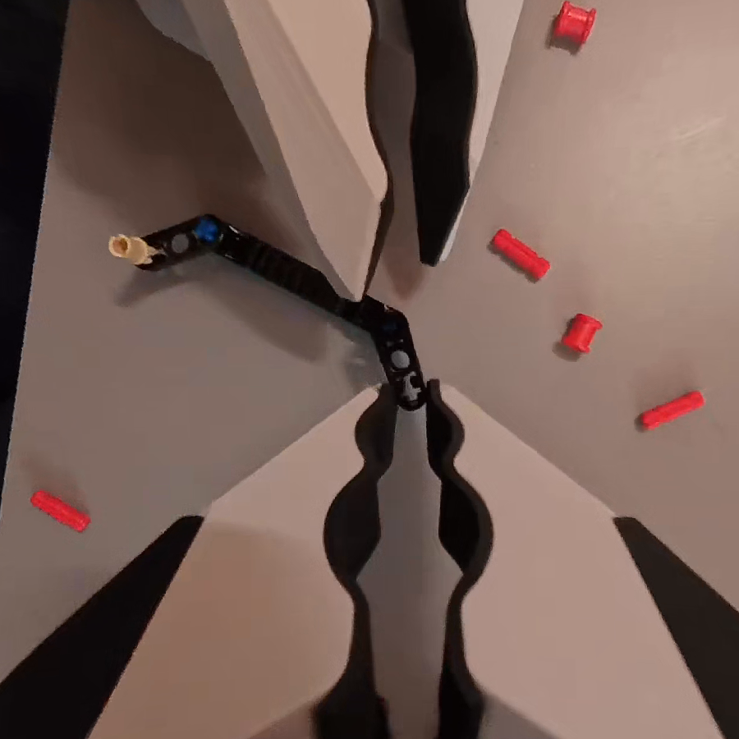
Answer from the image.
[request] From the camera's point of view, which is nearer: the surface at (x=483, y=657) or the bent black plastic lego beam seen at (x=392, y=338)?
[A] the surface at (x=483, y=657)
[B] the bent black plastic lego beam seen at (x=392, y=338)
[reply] A
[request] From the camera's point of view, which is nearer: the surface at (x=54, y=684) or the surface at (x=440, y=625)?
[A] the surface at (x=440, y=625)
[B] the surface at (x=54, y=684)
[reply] B
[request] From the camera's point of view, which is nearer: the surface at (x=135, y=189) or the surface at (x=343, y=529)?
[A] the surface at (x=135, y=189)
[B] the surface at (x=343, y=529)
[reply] B
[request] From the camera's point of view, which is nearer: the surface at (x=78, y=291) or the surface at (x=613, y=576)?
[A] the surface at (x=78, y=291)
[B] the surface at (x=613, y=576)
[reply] B
